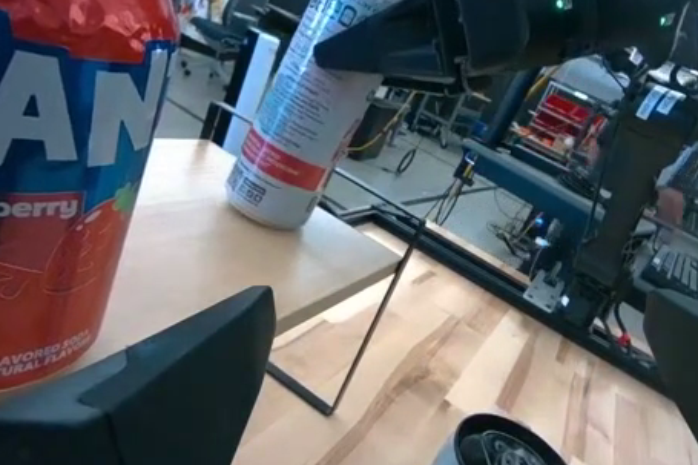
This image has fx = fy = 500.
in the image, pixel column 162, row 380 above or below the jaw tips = Below
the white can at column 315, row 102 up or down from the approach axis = Up
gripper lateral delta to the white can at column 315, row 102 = Left 6.7 cm
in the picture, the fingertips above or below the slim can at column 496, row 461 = Above
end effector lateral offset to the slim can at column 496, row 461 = Right 2.1 cm
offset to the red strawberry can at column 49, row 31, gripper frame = Left 8.7 cm; up 5.8 cm; forward 1.3 cm
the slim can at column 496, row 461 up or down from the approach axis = Down
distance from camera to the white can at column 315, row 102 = 27.3 cm
